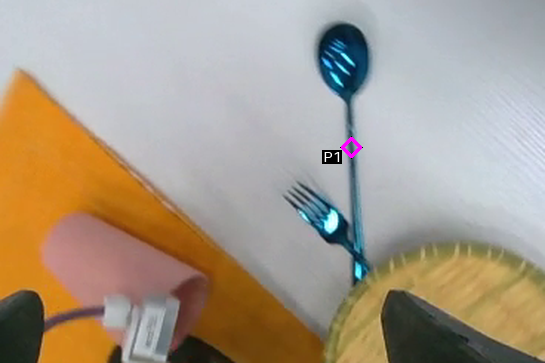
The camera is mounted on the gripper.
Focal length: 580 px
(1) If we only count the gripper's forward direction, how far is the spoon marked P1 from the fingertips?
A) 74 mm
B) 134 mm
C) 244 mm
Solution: C
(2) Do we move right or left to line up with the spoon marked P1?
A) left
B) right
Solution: B
